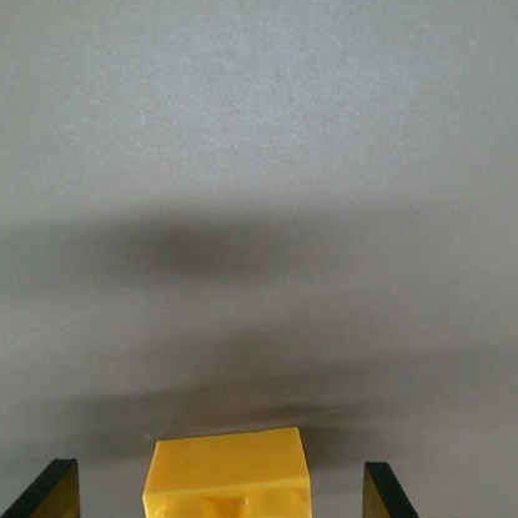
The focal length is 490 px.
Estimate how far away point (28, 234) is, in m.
0.18
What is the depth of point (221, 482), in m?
0.18
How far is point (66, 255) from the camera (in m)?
0.19
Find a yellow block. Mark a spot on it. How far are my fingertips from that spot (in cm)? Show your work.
Where the fingertips would meet: pixel (223, 472), depth ~ 16.4 cm
Yellow block: pixel (225, 471), depth ~ 18.5 cm
Ahead = object depth - fingertip depth = 18.5 - 16.4 = 2.1 cm
Right of the fingertips ~ 0.0 cm
Down from the fingertips ~ 0.7 cm
Total distance = sqrt(ahead**2 + right**2 + down**2) = sqrt(2.1**2 + 0.0**2 + 0.7**2) = 2.2 cm
